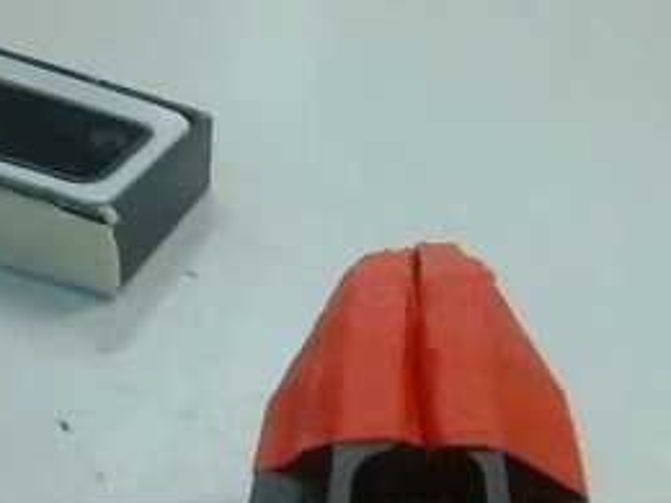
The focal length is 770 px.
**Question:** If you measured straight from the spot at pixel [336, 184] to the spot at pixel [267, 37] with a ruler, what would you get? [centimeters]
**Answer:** About 8.8 centimeters.

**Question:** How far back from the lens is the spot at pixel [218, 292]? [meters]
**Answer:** About 0.175 meters.

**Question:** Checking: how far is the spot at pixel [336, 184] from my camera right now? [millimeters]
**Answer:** About 215 millimeters.

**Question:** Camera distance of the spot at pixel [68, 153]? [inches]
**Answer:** About 6.8 inches.

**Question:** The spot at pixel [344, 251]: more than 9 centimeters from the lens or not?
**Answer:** Yep.

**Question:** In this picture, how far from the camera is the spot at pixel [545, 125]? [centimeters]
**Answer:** About 26.1 centimeters.

